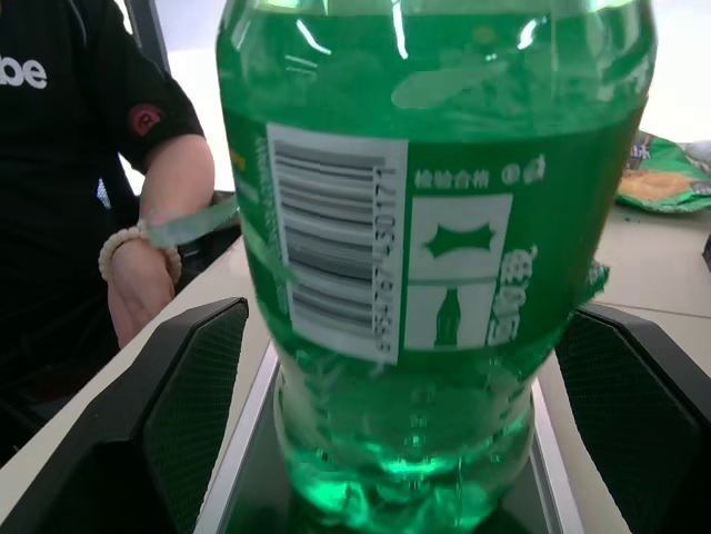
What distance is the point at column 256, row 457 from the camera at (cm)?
About 12.1 cm.

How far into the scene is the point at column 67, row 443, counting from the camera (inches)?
Roughly 2.2 in.

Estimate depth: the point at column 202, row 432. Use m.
Maybe 0.072 m.

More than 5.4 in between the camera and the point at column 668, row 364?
No.

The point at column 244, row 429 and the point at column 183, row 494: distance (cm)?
approx 6.6 cm

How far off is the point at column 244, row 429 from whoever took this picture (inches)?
Close to 5.0 in.

